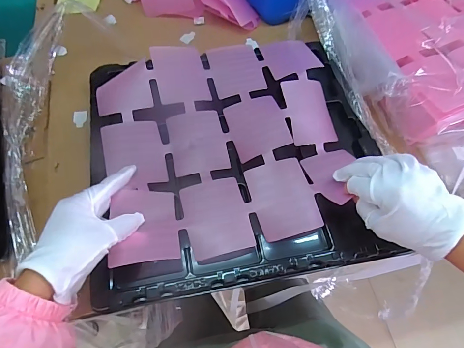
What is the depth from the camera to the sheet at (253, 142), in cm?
41.2
